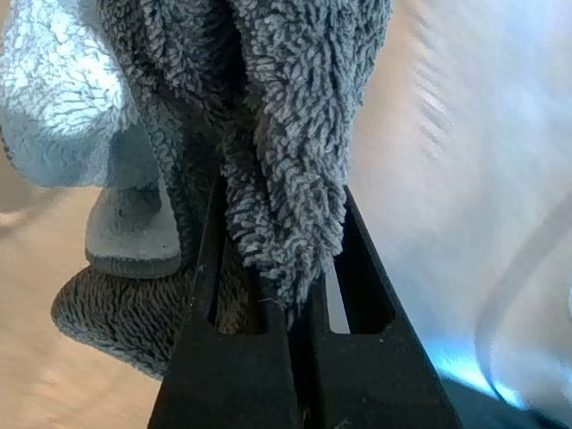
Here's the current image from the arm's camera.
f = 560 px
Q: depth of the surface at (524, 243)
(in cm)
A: 83.0 cm
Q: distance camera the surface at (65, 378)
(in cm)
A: 38.2 cm
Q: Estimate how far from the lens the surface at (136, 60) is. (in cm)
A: 11.2 cm
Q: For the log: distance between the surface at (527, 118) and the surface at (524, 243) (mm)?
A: 198 mm
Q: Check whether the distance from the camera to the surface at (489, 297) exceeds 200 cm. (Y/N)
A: N
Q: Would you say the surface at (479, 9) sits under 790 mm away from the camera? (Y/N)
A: Y
